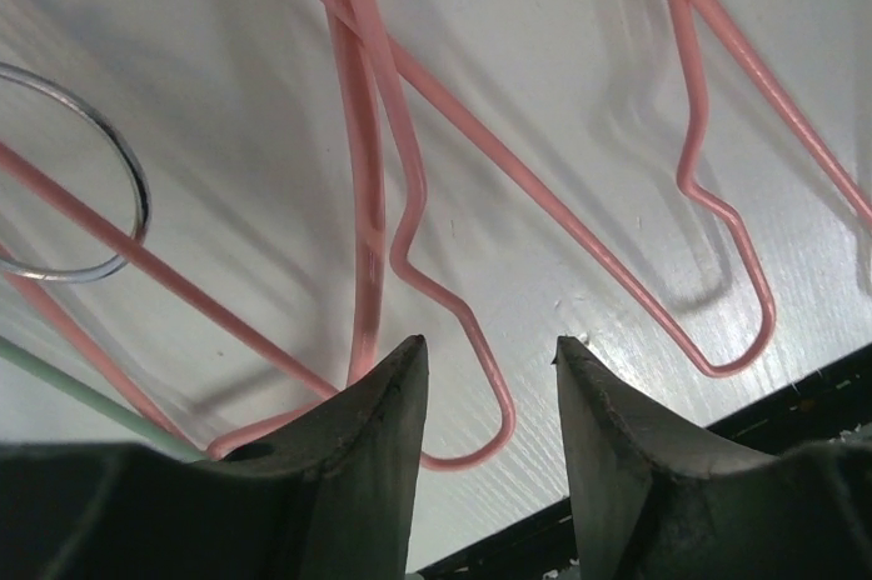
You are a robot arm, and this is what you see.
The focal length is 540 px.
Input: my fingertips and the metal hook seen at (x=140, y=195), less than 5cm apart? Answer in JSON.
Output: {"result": false}
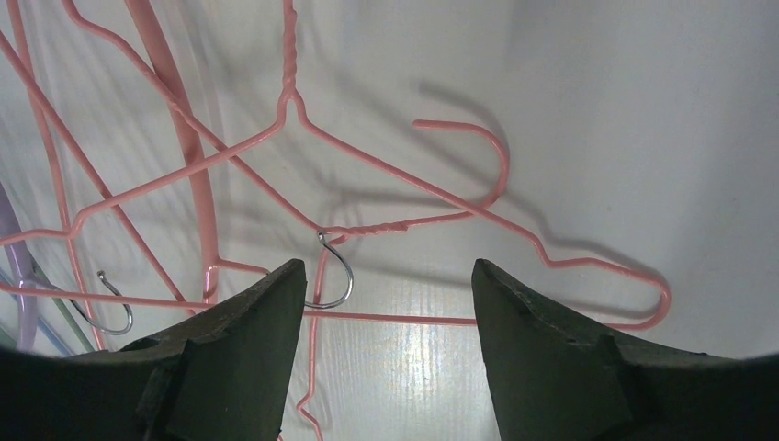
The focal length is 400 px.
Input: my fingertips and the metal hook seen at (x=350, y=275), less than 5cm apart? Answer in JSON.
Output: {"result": false}
